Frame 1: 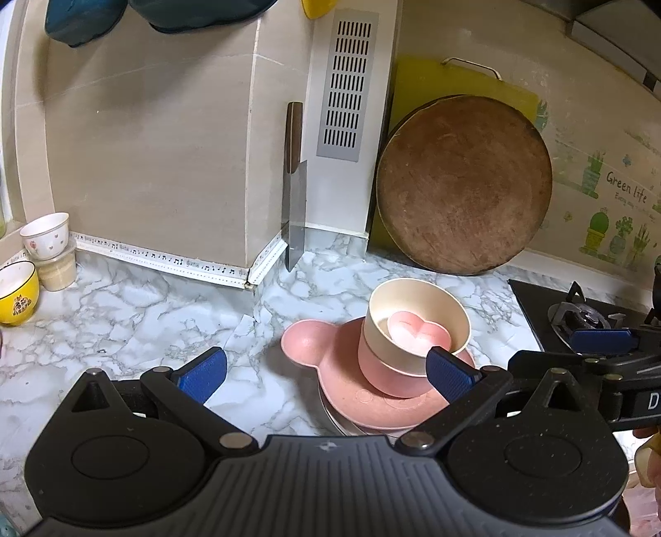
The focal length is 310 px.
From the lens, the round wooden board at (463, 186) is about 531 millimeters away.
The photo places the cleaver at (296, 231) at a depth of 578 millimeters.
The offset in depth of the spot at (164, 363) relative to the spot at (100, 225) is -97 millimeters.
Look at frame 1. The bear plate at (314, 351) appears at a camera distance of 351 millimeters.
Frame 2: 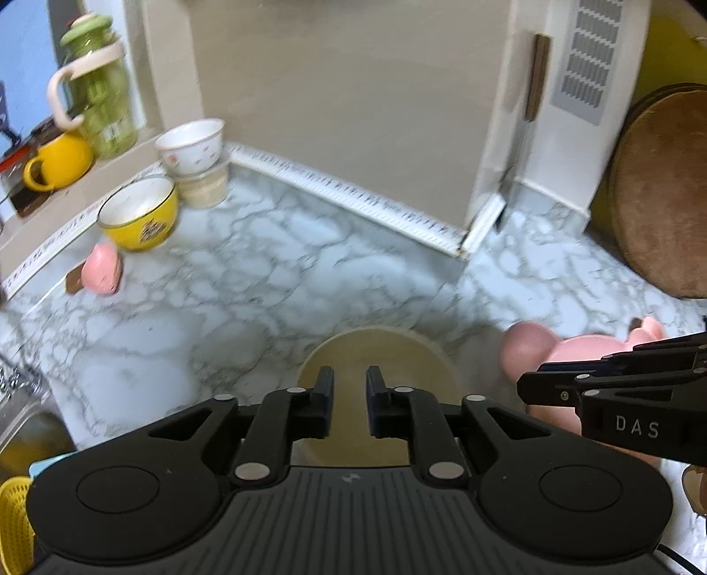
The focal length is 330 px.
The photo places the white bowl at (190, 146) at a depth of 391 millimeters.
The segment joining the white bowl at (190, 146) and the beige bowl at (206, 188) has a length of 87 millimeters.
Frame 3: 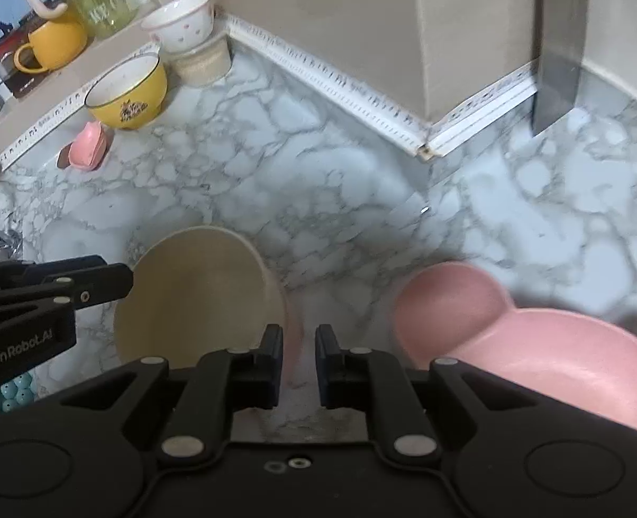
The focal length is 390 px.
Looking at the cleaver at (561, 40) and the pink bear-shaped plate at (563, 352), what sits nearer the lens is the pink bear-shaped plate.
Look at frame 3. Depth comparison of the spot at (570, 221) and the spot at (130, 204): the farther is the spot at (130, 204).
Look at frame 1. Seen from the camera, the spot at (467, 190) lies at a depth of 534 millimeters.
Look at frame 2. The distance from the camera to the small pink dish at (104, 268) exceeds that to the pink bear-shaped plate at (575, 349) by 96 millimeters.
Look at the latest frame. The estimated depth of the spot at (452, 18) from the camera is 224 millimeters.
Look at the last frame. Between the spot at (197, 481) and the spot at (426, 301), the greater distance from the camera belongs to the spot at (426, 301).
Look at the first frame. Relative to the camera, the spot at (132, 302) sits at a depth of 436 millimeters.
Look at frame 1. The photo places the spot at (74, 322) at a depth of 367 millimeters.
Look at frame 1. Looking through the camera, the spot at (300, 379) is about 361 millimeters away.
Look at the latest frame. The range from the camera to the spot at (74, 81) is 499 millimeters.
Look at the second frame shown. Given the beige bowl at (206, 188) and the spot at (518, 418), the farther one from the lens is the beige bowl at (206, 188).
